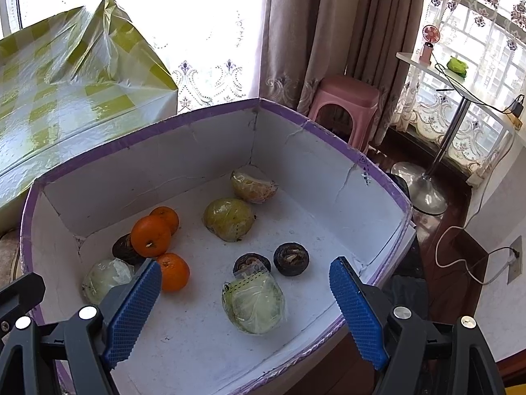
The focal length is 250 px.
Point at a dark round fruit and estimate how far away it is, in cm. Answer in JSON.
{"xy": [291, 256], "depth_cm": 26.4}
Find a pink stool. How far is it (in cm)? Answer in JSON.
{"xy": [357, 97], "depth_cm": 96.1}
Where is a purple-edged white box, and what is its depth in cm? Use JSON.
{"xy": [191, 364], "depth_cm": 19.7}
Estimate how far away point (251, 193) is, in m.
0.307
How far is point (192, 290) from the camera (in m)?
0.252
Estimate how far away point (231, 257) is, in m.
0.284
